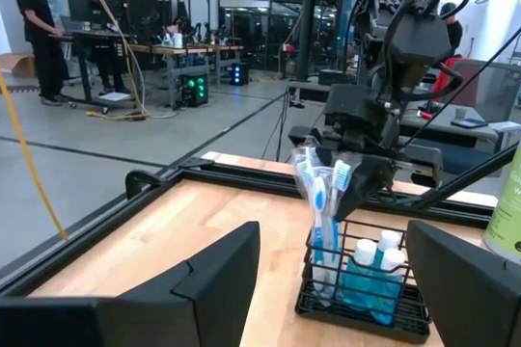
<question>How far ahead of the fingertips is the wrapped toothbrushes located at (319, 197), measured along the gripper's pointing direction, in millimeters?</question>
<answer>approx. 168mm</answer>
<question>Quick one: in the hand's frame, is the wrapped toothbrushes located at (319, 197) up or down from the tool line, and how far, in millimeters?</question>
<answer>61mm down</answer>
